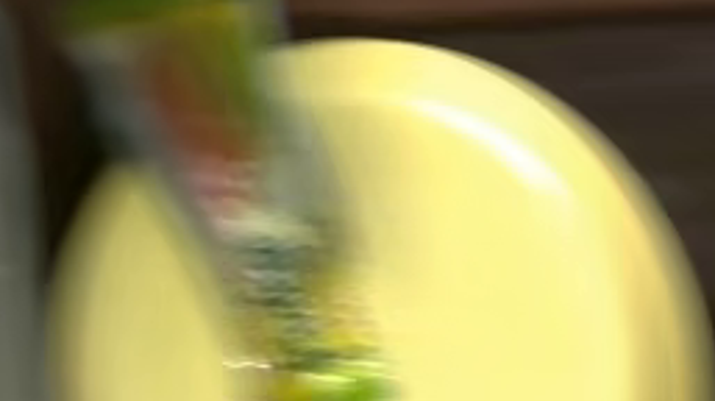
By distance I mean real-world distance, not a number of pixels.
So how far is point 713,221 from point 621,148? 0.041 meters
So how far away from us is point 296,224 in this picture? 0.250 meters
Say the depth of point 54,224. 0.240 meters
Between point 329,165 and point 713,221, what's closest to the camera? point 329,165
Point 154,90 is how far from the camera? 0.225 meters
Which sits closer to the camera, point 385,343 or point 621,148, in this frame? point 385,343
